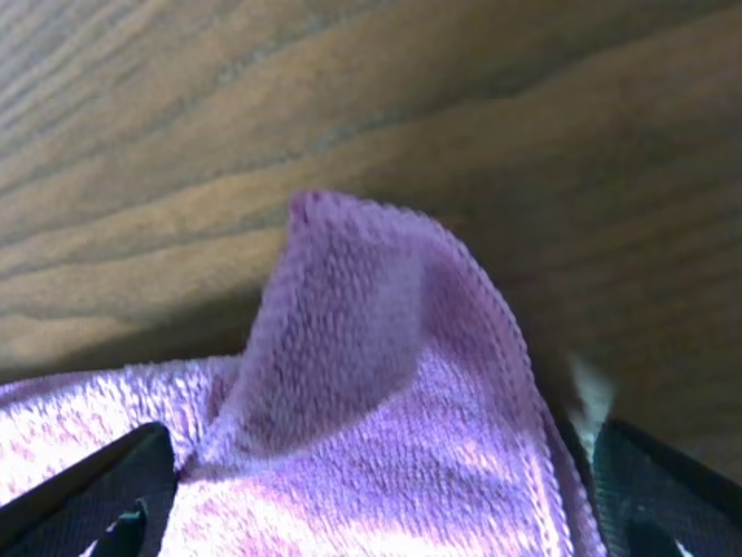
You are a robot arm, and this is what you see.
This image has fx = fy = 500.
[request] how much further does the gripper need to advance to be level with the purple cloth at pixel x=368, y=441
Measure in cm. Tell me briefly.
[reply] Around 1.7 cm to go.
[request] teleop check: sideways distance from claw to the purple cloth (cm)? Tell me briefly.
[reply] Just about 0.2 cm to the left.
